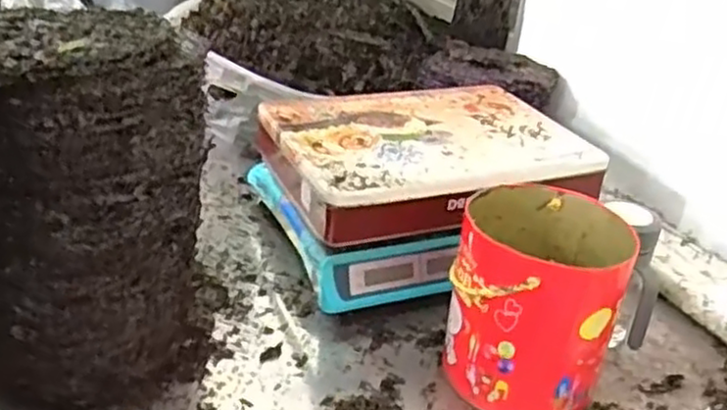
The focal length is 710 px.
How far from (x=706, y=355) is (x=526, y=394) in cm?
27.0

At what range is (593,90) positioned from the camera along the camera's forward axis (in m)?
1.116

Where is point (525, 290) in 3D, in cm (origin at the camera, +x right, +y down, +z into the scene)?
(14.4, 7.6, 62.4)

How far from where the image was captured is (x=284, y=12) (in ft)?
4.116

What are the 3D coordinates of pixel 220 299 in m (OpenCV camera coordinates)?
(-0.164, 0.109, 0.828)

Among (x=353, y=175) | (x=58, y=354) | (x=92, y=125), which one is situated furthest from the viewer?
(x=353, y=175)

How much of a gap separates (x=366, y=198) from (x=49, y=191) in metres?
0.295

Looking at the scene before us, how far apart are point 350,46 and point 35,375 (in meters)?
0.754

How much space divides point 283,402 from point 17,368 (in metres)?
0.237

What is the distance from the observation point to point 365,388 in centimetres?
71.7

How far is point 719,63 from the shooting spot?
957mm

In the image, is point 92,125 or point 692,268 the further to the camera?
point 692,268

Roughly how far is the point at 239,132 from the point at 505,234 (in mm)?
540

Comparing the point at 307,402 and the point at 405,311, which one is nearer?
the point at 307,402

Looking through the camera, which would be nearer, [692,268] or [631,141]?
[692,268]

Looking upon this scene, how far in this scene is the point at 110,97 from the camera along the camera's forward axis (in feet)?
1.868

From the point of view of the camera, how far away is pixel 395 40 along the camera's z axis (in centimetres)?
125.4

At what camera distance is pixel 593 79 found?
43.96 inches

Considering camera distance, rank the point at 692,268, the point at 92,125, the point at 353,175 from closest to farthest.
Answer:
the point at 92,125, the point at 353,175, the point at 692,268

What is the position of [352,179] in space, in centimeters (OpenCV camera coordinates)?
(-1.2, -2.7, 75.4)

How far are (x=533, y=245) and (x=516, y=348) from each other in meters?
0.163

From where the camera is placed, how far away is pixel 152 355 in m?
0.693

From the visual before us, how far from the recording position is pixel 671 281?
86.6 centimetres
